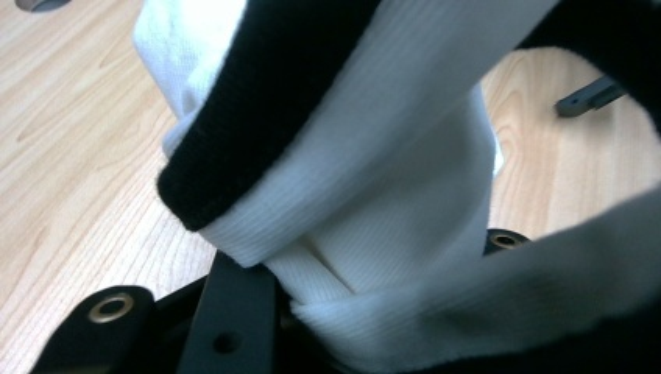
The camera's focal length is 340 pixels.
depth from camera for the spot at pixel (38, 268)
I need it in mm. about 187 millimeters
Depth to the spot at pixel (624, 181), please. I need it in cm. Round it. about 23 centimeters
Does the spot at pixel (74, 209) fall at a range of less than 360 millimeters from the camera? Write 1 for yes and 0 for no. 1
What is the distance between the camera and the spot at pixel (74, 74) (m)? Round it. about 0.25 meters
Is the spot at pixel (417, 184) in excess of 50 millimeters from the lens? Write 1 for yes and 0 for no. 1
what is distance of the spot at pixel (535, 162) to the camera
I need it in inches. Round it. about 9 inches
